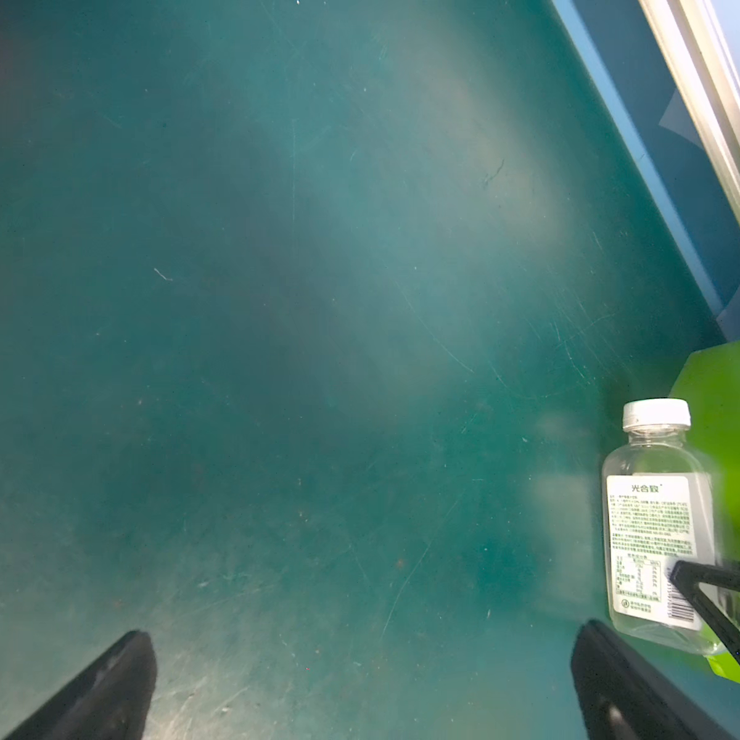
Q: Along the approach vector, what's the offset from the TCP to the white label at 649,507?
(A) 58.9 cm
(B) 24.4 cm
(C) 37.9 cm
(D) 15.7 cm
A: D
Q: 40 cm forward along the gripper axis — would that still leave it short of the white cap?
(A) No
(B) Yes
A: A
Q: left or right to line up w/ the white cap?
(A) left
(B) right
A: B
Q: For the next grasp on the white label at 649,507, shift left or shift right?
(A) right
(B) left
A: A
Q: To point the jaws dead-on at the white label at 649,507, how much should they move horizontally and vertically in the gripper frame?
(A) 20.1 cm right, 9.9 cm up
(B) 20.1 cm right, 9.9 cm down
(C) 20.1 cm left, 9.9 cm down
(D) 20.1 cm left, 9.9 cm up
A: B
